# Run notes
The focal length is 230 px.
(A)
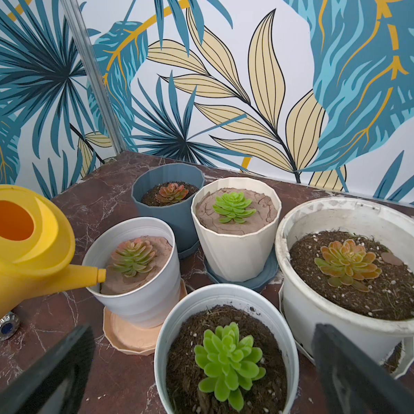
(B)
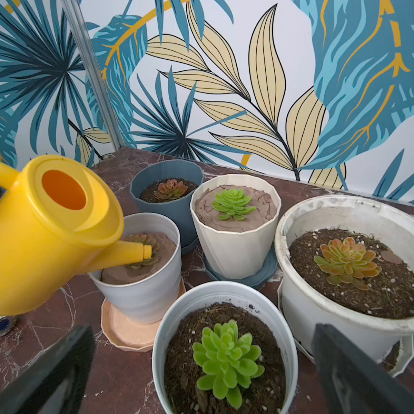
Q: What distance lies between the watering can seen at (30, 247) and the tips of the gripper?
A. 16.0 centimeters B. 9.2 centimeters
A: A
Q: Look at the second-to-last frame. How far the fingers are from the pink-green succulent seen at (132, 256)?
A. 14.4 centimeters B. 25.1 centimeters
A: B
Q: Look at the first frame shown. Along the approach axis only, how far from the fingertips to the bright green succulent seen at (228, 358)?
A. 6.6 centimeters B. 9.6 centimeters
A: A
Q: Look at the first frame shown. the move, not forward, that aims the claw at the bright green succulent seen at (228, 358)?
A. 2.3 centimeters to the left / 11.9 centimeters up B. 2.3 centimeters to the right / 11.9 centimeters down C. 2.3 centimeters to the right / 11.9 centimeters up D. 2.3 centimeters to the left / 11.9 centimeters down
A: B
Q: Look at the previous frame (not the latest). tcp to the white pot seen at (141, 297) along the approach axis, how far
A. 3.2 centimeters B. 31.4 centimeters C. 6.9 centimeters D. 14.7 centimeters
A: D
